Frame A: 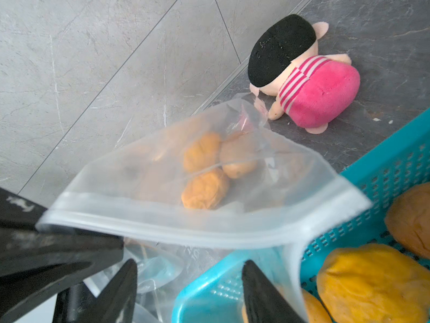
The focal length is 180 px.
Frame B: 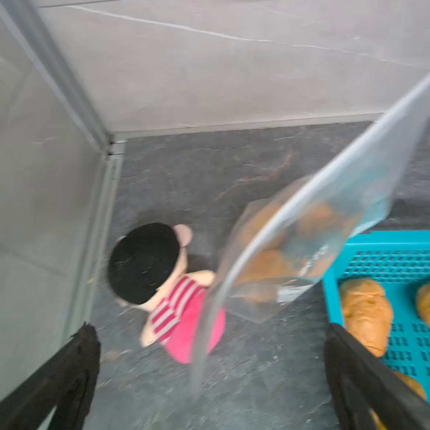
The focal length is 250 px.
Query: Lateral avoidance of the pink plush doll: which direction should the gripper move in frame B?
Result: right
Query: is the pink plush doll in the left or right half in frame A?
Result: right
